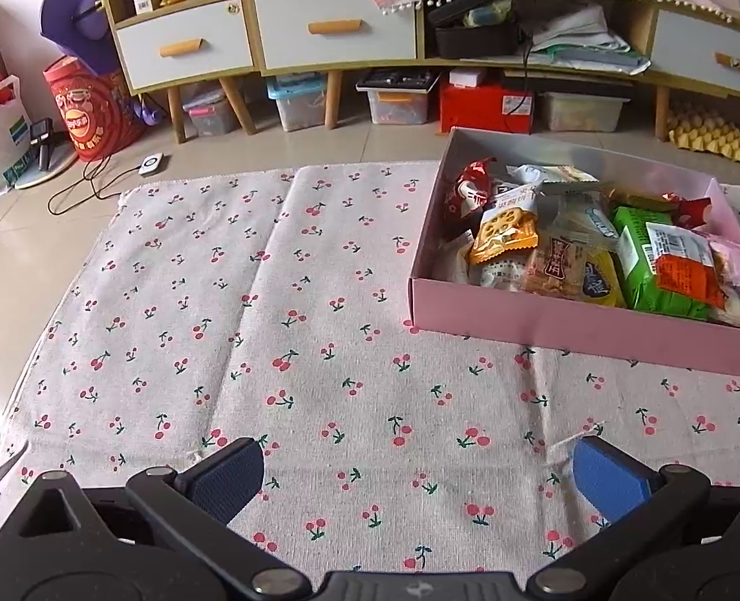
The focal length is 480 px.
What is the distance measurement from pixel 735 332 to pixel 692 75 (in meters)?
1.02

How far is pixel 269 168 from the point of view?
1.09m

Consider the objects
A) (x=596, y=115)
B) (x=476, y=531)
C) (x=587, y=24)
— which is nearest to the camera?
(x=476, y=531)

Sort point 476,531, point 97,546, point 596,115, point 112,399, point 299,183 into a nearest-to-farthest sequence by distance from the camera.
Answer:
1. point 97,546
2. point 476,531
3. point 112,399
4. point 299,183
5. point 596,115

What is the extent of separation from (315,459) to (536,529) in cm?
12.3

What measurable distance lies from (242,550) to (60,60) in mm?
1596

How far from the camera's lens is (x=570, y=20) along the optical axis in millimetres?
905

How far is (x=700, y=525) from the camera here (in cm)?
7.2

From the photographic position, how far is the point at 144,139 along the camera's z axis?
1.30m

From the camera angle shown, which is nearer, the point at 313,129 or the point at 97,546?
the point at 97,546

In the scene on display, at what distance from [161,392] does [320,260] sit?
151mm

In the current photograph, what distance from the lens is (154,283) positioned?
1.206ft

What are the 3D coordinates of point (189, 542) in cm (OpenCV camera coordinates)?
(-3.1, 3.9, 6.9)

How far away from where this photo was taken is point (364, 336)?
0.31 meters

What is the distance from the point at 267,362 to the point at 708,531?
26.7 cm

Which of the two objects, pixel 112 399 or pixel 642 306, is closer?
pixel 642 306

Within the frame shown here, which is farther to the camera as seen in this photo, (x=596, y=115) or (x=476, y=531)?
(x=596, y=115)

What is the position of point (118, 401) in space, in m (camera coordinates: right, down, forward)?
(-0.174, 0.066, 0.293)

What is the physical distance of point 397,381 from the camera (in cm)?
28.3

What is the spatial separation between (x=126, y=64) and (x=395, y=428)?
1.23 meters

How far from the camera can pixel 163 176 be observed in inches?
44.67

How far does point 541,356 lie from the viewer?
0.937 feet

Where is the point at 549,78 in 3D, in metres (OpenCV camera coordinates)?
(0.402, -0.525, 0.979)
